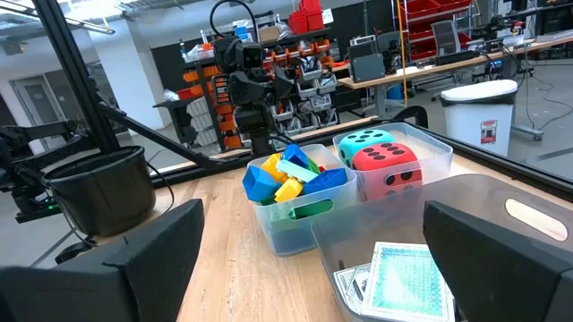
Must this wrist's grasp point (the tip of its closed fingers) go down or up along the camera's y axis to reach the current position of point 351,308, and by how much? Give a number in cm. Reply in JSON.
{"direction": "down", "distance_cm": 10.4}

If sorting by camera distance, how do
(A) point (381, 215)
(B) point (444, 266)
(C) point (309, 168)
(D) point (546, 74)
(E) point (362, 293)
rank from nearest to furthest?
(B) point (444, 266) < (E) point (362, 293) < (A) point (381, 215) < (C) point (309, 168) < (D) point (546, 74)

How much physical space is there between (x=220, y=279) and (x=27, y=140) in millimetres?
772

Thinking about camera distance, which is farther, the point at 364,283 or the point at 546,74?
the point at 546,74

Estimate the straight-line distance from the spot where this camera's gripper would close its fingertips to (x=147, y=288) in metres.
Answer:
0.061

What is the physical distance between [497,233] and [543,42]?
2948mm

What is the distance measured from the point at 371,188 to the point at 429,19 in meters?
5.057

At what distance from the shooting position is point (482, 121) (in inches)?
74.98

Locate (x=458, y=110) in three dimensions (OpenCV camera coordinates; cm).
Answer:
(113.4, -34.9, 190.4)

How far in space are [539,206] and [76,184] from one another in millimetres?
599

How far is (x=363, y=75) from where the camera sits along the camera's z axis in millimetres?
2310

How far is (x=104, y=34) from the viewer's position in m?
4.286

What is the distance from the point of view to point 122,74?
4.446 m

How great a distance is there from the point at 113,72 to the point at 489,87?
4.839 meters

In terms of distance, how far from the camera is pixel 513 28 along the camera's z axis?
2540 millimetres

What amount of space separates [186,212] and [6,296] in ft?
0.174

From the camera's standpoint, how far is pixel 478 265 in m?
0.079

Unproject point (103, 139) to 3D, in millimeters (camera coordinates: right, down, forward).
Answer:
(-433, -54, 673)

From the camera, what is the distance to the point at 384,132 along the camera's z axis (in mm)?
484

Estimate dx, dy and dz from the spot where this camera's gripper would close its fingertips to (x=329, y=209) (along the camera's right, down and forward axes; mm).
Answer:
(40, 39, 246)

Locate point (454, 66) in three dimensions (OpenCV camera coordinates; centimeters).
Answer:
(128.6, -74.5, 221.5)

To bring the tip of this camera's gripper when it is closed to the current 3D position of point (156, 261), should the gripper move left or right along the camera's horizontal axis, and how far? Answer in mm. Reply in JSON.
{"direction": "left", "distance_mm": 44}

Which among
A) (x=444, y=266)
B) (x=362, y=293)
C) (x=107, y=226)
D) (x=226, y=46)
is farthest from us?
(x=226, y=46)

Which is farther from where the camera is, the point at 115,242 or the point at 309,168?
the point at 309,168

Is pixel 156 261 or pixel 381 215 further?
pixel 381 215

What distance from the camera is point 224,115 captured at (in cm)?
269.5

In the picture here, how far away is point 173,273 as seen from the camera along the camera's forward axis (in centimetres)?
8.2
